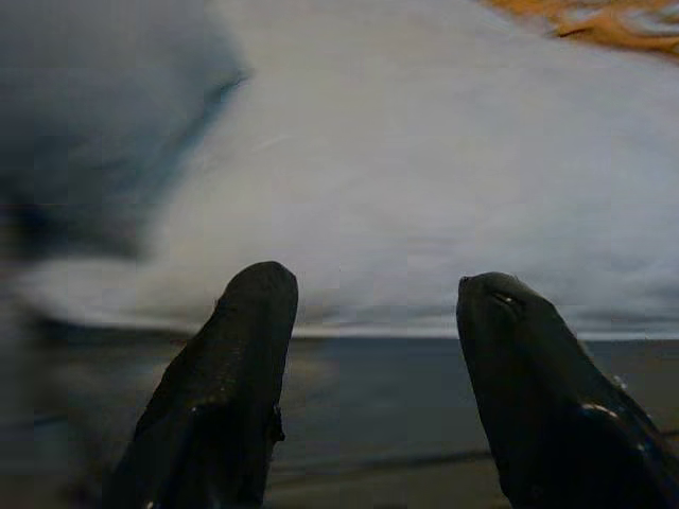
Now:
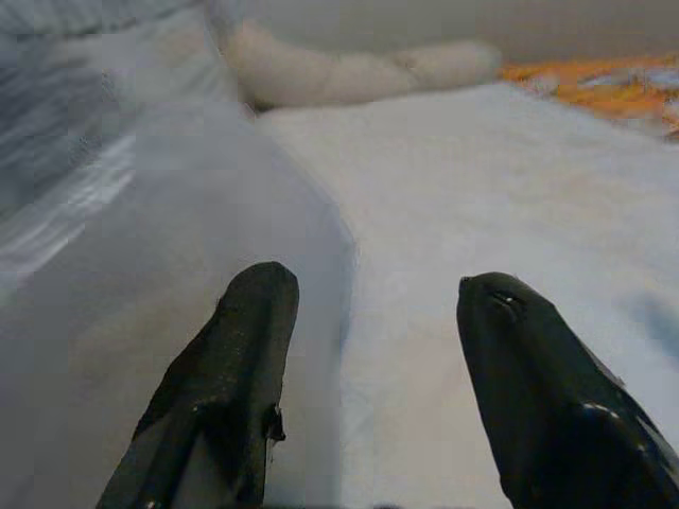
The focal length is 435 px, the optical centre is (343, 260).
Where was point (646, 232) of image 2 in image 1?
[453, 93]
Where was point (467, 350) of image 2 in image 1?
on the gripper
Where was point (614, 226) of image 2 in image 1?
[433, 88]
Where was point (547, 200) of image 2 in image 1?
[395, 69]
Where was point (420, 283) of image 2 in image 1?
[257, 104]
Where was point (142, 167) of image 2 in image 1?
out of view
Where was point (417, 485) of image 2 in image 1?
[188, 189]
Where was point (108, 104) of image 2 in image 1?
out of view
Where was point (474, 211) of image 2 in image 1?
[331, 69]
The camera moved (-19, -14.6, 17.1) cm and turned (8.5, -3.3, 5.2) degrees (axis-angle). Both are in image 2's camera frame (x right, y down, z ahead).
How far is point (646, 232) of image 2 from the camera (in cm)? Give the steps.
In image 1: (453, 93)
Lens distortion: small
Without the rotation = (453, 93) rotated by (-8.5, 3.3, -5.2) degrees = (462, 152)
Parallax in x = 462 − 646 = -184 px
Pixels from centre = 462 − 343 = 119 px
Depth = (focal length × move right − pixels from centre × move ahead) / parallax = (435 × (-19) − 119 × 17.1) / (-184) = (-8265 − 2034.9) / (-184) = -10299.9 / (-184) = 56.0 cm
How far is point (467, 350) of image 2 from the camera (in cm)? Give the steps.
In image 1: it moves with the camera, so can't triangulate
Depth by eye ≈ 9.7 cm
